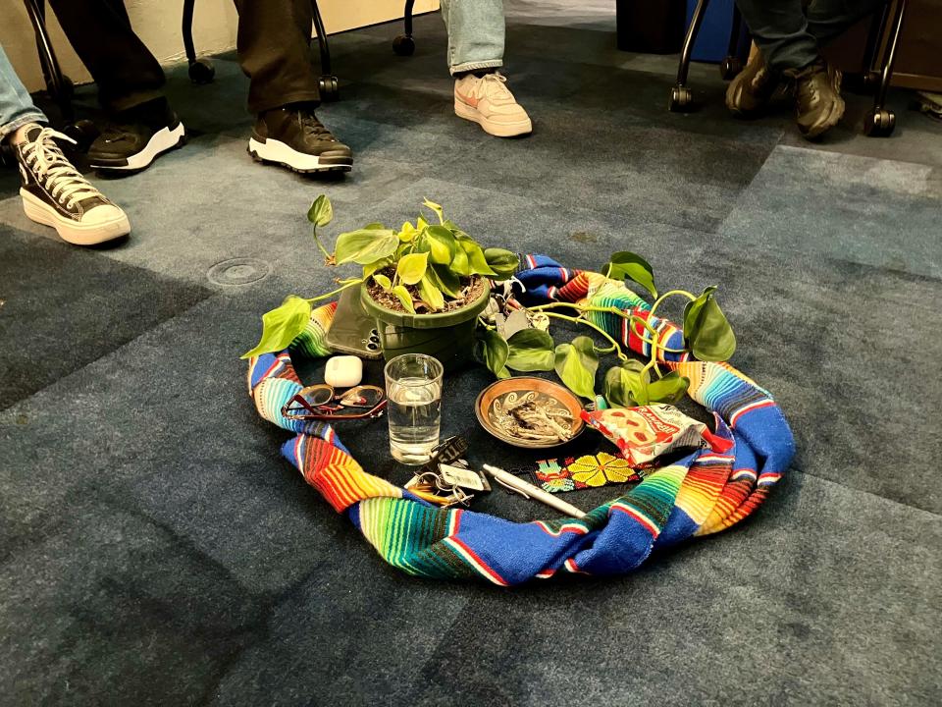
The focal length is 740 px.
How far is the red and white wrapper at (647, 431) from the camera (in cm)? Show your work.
Endpoints: (582, 413), (730, 446)
True span ≈ 17.3 cm
Span in pixels = √((730 - 582)² + (446 - 413)²) = 152 px
Distance from the camera = focal length · true span / span in pixels = 740 · 17.3 / 152 = 84.2 cm
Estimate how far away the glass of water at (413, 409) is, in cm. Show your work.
Endpoints: (413, 353), (413, 465)
True span ≈ 13.1 cm
Span in pixels = 465 - 353 = 112 px
Distance from the camera = focal length · true span / span in pixels = 740 · 13.1 / 112 = 86.6 cm
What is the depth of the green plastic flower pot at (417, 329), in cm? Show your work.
Endpoints: (360, 298), (489, 298)
True span ≈ 16.2 cm
Span in pixels = 489 - 360 = 129 px
Distance from the camera = focal length · true span / span in pixels = 740 · 16.2 / 129 = 92.9 cm
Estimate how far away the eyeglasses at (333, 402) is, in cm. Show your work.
Endpoints: (283, 405), (385, 406)
True span ≈ 13.1 cm
Span in pixels = √((385 - 283)² + (406 - 405)²) = 102 px
Distance from the camera = focal length · true span / span in pixels = 740 · 13.1 / 102 = 95.0 cm
